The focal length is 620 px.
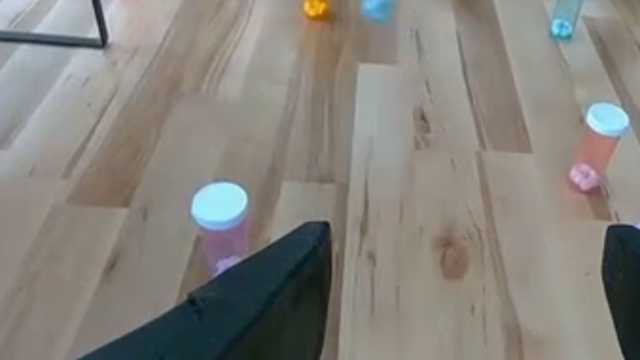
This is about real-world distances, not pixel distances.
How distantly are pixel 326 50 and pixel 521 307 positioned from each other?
0.286 meters

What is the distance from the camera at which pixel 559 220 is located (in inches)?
15.35

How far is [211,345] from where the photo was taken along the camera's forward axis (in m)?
0.066

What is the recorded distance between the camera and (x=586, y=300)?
34.7cm

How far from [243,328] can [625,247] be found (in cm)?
6.1

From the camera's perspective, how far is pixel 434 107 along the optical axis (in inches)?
18.80

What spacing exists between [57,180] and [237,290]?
376mm

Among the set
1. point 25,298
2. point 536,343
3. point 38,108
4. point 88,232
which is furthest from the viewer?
point 38,108

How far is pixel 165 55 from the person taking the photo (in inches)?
20.65

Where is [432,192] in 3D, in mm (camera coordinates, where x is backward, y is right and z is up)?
(-411, 77, -8)

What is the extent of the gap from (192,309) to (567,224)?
0.359 m

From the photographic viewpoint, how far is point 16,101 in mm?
479

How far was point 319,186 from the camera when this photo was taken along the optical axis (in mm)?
417

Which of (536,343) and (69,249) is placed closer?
(536,343)

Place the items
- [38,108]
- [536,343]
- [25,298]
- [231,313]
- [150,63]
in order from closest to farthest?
[231,313]
[536,343]
[25,298]
[38,108]
[150,63]

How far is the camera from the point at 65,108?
47.4 centimetres

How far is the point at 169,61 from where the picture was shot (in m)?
0.518

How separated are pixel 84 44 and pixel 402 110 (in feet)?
0.879

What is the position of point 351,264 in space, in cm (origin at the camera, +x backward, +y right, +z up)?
(-37.1, 2.0, -5.0)

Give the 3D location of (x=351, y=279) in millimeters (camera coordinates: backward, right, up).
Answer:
(-363, 19, -58)

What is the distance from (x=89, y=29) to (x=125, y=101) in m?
0.111

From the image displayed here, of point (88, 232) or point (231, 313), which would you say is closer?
point (231, 313)

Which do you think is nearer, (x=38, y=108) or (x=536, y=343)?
(x=536, y=343)
